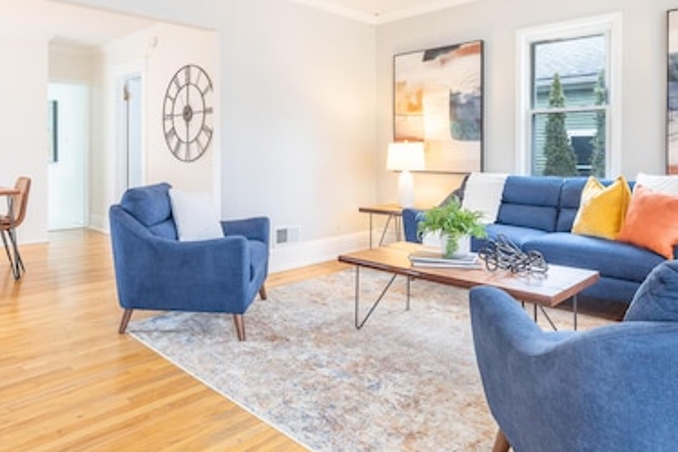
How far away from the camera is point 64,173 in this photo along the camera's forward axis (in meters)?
6.86

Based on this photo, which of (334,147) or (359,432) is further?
(334,147)

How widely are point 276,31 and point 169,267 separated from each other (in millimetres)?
2565

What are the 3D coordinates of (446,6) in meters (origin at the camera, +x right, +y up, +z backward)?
(1.05, 2.17, -4.80)

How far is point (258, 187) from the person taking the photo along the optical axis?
4455 mm

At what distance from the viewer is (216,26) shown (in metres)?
3.89

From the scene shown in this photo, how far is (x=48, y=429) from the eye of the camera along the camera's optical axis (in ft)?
6.64

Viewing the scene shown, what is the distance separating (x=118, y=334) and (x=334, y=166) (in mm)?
2824

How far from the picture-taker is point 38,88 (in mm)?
5580

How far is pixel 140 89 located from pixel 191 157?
5.95 ft

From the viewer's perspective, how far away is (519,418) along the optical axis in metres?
1.46

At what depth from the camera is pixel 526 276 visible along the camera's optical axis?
2717 mm

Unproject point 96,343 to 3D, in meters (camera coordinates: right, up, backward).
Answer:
(-1.37, -0.65, -2.85)

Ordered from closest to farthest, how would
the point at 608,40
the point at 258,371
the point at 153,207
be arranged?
the point at 258,371, the point at 153,207, the point at 608,40

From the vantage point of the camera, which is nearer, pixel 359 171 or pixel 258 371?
pixel 258 371

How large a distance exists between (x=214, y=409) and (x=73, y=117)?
19.5 feet

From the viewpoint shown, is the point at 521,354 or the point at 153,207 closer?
the point at 521,354

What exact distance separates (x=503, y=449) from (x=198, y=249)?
5.79ft

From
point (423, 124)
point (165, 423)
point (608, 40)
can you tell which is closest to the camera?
point (165, 423)

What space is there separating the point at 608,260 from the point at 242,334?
2.36 metres

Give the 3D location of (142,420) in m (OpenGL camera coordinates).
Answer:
(-0.81, -0.78, -2.12)

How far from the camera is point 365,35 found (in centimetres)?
533

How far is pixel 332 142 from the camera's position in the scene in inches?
201
